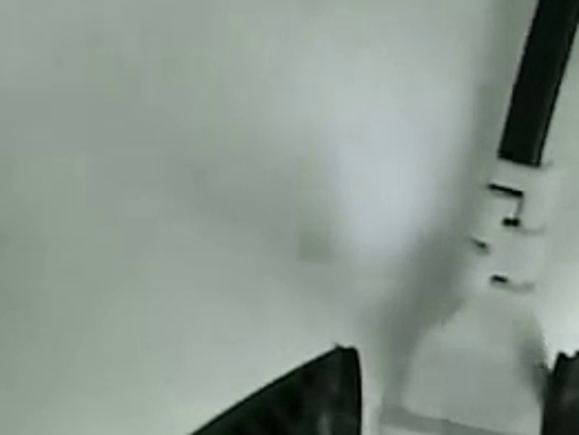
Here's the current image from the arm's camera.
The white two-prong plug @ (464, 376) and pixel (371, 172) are 3.1 centimeters apart.
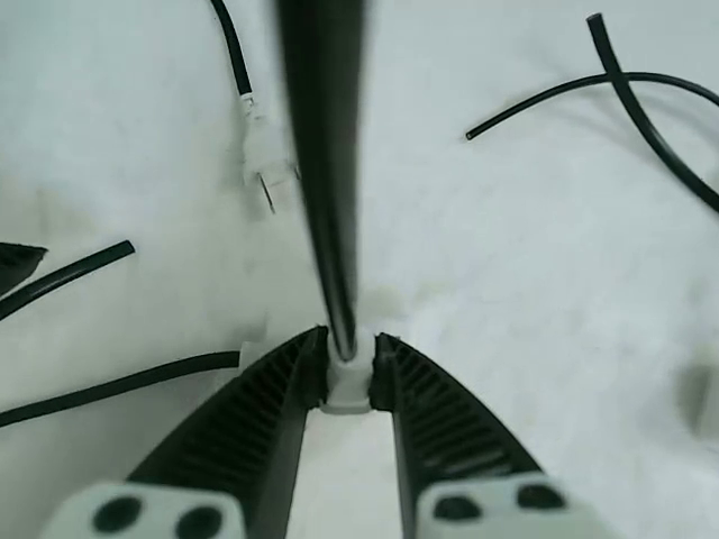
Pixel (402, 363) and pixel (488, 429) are 3.0 centimeters apart.
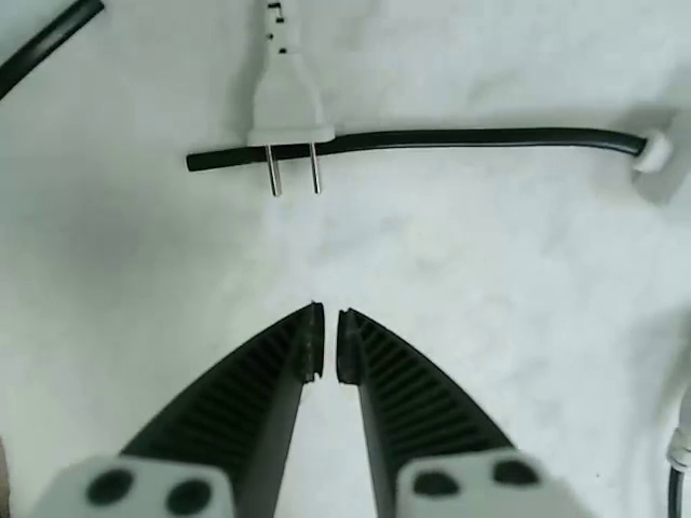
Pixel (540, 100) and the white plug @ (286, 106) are 7.4 centimeters apart.
